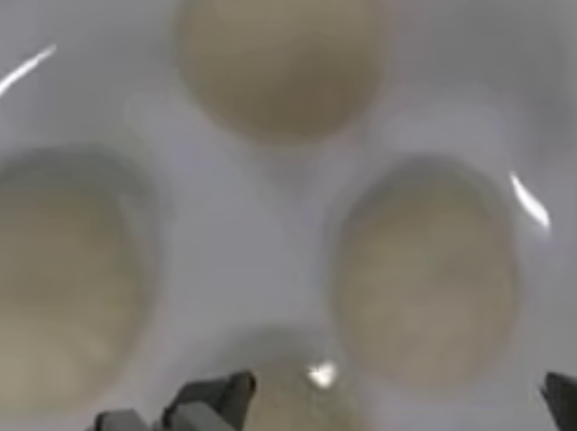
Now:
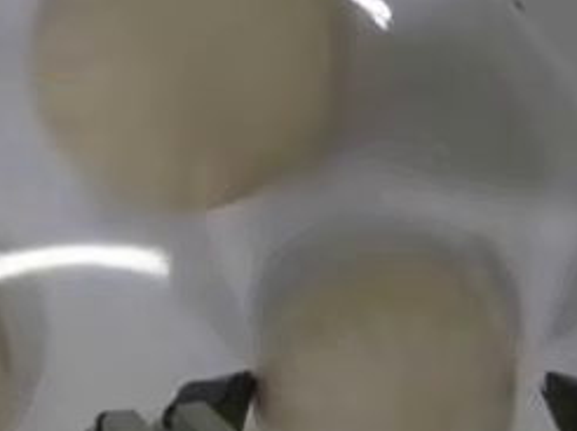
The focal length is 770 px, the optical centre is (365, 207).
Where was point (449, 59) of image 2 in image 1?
[454, 42]
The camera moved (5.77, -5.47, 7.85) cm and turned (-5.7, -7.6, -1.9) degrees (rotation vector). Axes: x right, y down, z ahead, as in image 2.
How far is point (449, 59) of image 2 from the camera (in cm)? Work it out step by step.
In image 1: (454, 42)
Lens distortion: small
Corrected for the turn = (454, 42) rotated by (5.7, 7.6, 1.9) degrees = (571, -41)
Parallax in x = 571 - 449 = 122 px
Pixels from centre = 571 - 365 = 206 px
Depth = (focal length * move right - pixels from centre * move ahead) / parallax = (770 * 5.77 - 206 * 7.85) / 122 = (4442.9 - 1617.1) / 122 = 2825.8 / 122 = 23.2 cm
